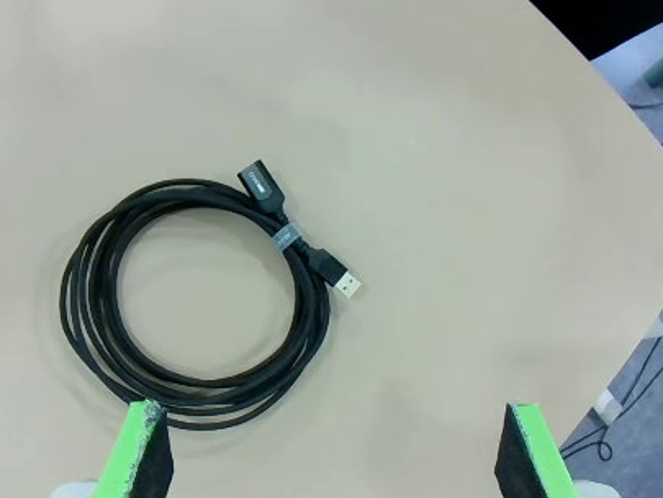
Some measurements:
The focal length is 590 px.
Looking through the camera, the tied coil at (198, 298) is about 362 mm away.
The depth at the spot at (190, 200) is 362 mm.
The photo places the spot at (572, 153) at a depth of 434 mm.
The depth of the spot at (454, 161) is 414 mm.
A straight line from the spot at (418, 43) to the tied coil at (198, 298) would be 251 mm long.
